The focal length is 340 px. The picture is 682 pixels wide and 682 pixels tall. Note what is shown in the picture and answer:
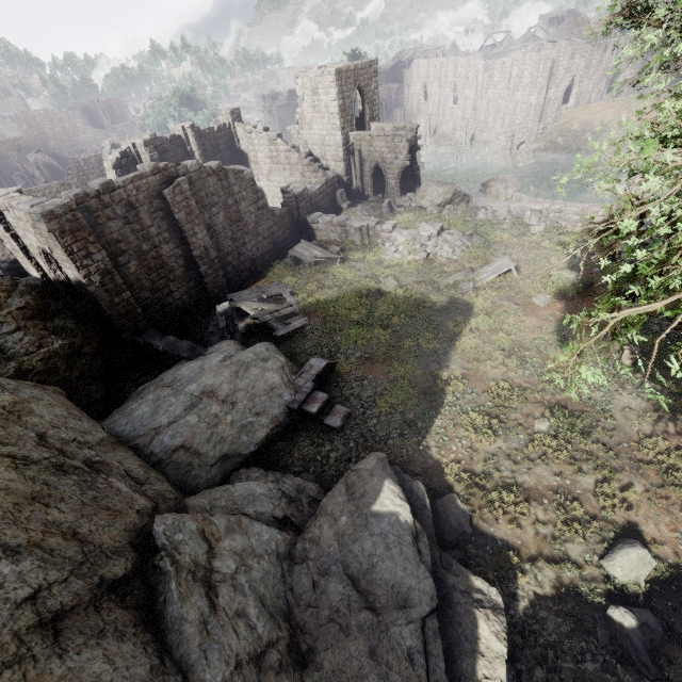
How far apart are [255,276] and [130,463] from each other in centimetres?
1506

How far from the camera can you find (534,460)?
952cm

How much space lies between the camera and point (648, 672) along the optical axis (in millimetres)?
6078

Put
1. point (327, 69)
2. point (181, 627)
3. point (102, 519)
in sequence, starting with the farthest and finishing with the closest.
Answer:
point (327, 69), point (102, 519), point (181, 627)

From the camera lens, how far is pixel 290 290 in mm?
19656

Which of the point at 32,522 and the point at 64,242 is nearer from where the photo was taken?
the point at 32,522

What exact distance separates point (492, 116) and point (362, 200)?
30.3 metres

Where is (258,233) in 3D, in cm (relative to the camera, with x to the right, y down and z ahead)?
(-531, -689, 2194)

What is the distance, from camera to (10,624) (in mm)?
4164

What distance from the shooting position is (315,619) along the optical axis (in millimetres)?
6211

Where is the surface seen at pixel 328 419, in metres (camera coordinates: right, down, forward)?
(-0.42, 2.67, 11.63)

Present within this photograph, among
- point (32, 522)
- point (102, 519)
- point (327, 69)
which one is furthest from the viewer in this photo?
point (327, 69)

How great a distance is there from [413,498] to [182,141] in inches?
1145

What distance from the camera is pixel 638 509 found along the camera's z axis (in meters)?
8.15

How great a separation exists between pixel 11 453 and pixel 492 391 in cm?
1266

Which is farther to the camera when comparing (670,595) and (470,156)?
(470,156)

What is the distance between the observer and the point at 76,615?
477 cm

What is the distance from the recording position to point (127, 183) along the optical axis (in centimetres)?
1459

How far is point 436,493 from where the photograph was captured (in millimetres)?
9305

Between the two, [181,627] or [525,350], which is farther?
[525,350]

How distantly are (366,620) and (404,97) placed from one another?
252 ft

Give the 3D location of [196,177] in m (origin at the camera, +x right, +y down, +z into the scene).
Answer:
(-7.32, -8.29, 17.28)

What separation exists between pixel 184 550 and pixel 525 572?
727 cm
